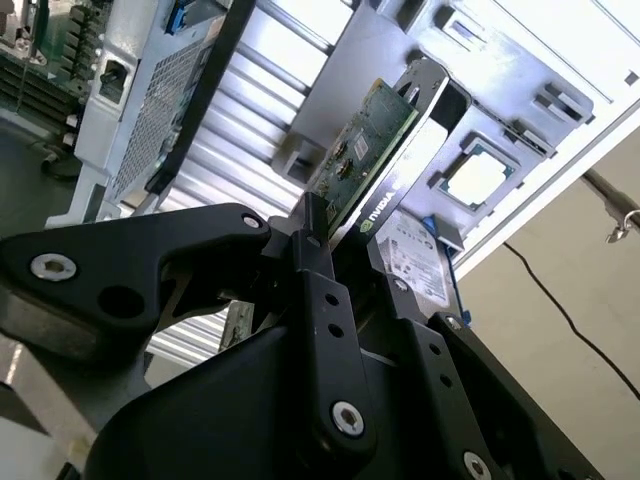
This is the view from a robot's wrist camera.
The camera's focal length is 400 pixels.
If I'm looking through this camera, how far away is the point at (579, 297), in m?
1.552m

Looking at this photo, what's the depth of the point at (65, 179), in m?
0.339m

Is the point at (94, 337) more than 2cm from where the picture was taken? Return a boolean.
true

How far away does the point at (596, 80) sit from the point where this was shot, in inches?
13.0in

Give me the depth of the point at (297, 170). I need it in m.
0.359m

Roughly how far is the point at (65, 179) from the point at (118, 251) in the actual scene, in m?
0.326m

